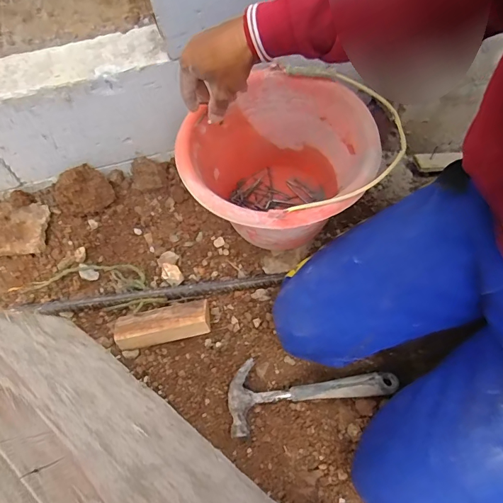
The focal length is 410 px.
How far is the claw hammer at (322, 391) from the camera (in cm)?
61.2
